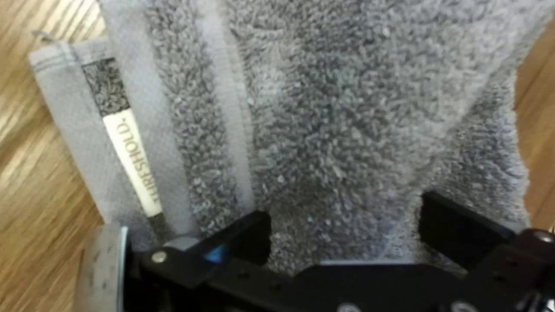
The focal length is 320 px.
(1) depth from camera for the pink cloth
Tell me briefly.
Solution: I can't find the pink cloth in this picture.
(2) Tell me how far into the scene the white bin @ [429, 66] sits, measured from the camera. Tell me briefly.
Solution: I can't see the white bin here.
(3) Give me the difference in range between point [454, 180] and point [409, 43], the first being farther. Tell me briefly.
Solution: 28 millimetres more distance.
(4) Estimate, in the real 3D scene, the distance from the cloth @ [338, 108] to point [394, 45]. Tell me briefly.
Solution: Best guess: 29 millimetres.
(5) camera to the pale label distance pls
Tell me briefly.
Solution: Estimated at 116 millimetres.
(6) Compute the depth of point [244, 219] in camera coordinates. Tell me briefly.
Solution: Somewhere near 121 millimetres.
